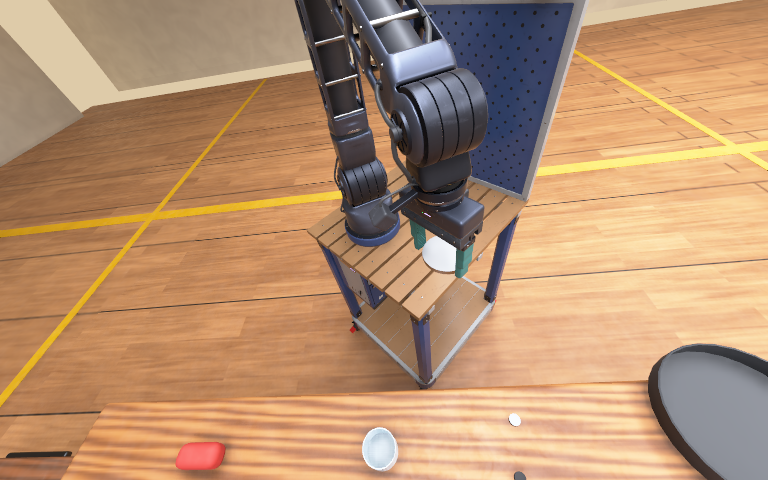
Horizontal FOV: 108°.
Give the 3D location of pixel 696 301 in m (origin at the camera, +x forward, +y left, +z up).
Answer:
(1.511, -1.681, -0.331)

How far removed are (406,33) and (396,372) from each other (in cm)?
149.7

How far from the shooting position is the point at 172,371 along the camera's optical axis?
1659 millimetres

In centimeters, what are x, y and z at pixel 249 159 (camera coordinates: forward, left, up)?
(332.6, 159.2, 95.3)

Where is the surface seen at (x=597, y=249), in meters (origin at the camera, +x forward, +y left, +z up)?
(1.818, -1.381, -0.061)

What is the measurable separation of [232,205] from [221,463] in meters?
2.486

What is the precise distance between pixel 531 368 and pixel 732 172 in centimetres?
231.0

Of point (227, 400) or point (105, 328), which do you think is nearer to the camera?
point (227, 400)

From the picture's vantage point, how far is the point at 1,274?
250.7 centimetres

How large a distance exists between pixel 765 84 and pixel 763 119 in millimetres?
834

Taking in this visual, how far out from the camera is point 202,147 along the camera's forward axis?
12.277ft

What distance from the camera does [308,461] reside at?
635 millimetres

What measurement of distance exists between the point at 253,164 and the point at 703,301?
3838 mm

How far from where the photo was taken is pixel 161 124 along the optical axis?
457.1 centimetres

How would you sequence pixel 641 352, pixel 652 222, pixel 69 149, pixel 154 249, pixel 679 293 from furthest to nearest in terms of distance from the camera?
pixel 69 149, pixel 154 249, pixel 652 222, pixel 679 293, pixel 641 352

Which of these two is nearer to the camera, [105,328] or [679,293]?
[679,293]

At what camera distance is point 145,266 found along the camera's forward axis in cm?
231.3

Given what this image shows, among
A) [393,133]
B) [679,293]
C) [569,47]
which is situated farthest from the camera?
[679,293]

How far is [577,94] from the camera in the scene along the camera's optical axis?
327.8 centimetres

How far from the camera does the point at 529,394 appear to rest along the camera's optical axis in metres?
0.663

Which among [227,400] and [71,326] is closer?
[227,400]

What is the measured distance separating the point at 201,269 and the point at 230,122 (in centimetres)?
294.2

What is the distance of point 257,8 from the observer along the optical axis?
17.695ft
